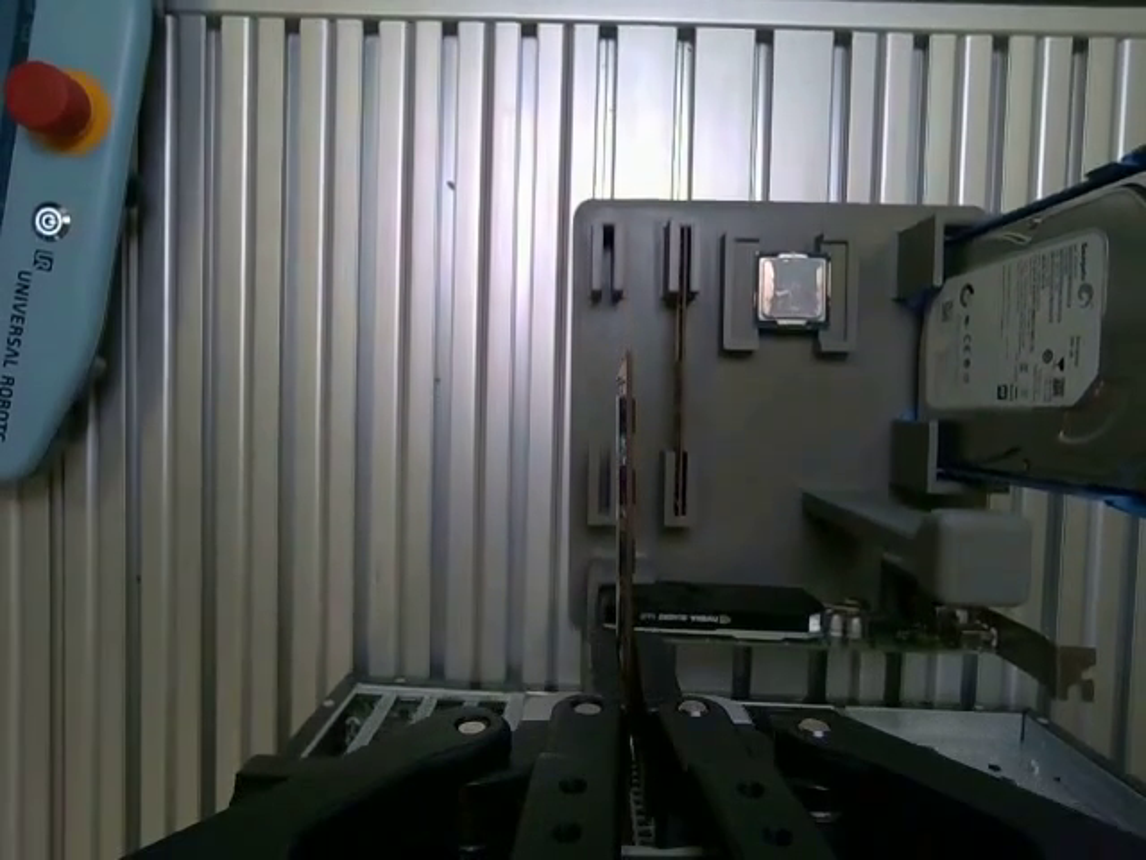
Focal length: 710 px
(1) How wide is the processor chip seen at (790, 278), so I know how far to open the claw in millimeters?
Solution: 34
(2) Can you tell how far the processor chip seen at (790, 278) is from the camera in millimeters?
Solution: 336
